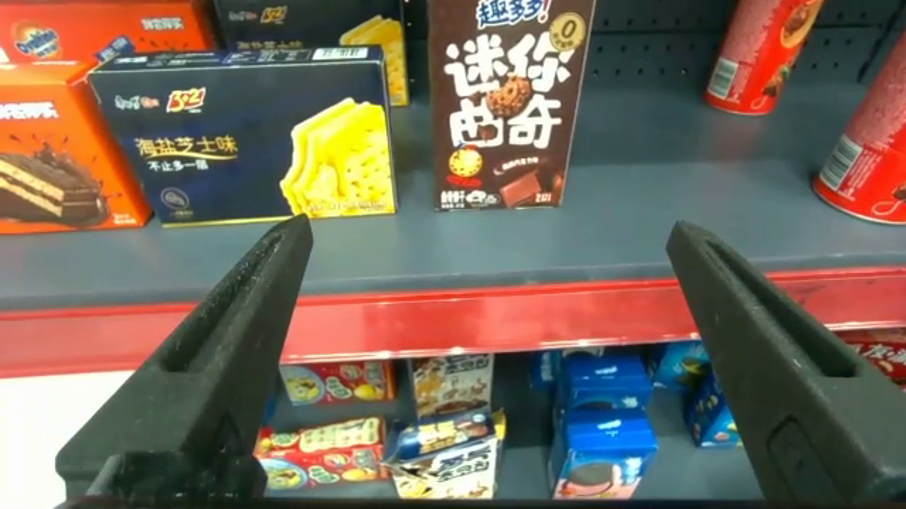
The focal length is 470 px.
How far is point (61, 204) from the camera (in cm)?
29.4
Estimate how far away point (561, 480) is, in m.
0.528
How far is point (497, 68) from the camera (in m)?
0.266
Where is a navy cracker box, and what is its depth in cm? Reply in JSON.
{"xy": [242, 135], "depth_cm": 27.4}
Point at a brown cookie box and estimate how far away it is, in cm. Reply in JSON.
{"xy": [506, 98], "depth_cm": 27.8}
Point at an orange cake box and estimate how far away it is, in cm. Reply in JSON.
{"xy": [57, 149], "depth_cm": 27.2}
